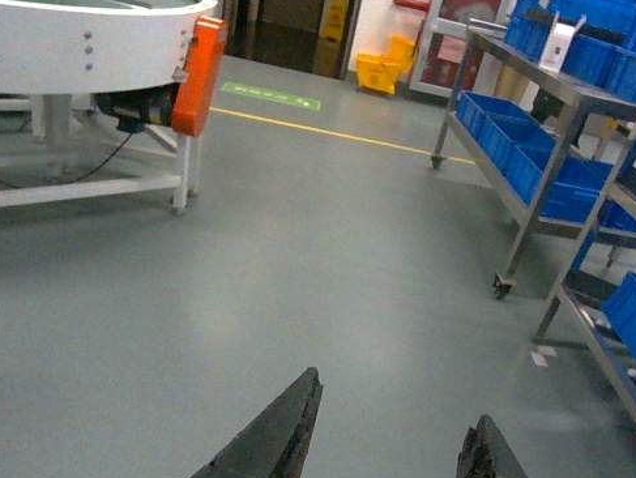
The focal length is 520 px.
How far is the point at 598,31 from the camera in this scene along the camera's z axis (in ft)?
7.399

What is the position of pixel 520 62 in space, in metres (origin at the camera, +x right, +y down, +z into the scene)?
(0.914, -0.802, 2.309)

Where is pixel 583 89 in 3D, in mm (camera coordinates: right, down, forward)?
(987, -558, 1883)

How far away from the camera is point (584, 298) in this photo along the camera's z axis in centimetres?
184.6

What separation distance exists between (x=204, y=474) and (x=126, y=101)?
206.0cm

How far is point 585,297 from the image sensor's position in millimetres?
1847

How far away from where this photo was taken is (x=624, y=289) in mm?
1652

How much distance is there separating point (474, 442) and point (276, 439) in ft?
0.108

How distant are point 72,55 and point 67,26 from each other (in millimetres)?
77

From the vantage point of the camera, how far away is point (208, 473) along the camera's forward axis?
2.76 inches

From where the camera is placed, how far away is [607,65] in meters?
2.099

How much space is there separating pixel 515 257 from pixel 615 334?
51.2 cm

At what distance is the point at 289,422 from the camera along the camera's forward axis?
0.082 m

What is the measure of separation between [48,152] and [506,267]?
193.6 cm

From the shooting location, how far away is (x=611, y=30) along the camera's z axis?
7.436ft

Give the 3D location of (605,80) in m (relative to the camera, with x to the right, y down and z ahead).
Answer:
(1.215, -0.674, 2.130)

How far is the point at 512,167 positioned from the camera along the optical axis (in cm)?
231.4
